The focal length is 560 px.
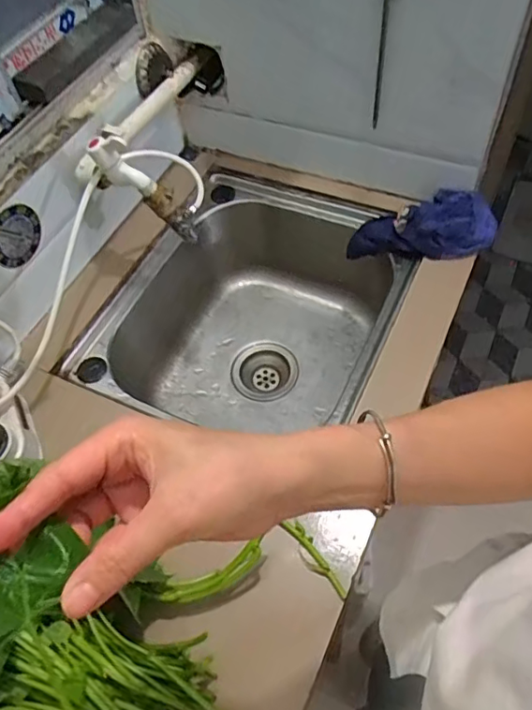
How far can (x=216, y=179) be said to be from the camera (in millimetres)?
898

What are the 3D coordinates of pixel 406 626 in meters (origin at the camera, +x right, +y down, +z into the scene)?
(0.107, 0.208, 0.426)

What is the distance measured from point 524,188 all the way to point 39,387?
1.92 m

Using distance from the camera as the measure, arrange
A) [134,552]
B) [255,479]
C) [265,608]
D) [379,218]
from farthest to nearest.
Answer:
[265,608] → [379,218] → [255,479] → [134,552]

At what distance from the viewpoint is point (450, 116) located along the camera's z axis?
2.313 ft

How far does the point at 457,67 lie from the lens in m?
0.65

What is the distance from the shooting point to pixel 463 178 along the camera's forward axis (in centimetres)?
77.6

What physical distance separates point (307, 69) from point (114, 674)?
715 millimetres

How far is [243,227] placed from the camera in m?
0.91

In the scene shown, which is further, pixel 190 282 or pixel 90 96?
pixel 190 282

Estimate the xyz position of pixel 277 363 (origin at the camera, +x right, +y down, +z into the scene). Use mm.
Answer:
(20, 15, 933)

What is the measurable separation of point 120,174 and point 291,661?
2.432 ft

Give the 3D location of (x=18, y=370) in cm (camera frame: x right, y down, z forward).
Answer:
(-31.4, 2.0, 70.4)

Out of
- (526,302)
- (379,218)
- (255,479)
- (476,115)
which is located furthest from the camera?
(526,302)

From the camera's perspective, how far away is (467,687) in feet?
0.92

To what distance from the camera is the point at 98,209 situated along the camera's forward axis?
0.78 m

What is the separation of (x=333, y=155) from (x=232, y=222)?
191mm

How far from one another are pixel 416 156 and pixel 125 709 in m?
0.72

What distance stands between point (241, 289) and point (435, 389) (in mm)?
868

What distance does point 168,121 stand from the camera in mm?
893

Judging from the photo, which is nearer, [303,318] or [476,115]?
[476,115]

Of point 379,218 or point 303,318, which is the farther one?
point 303,318

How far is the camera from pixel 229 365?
929 mm
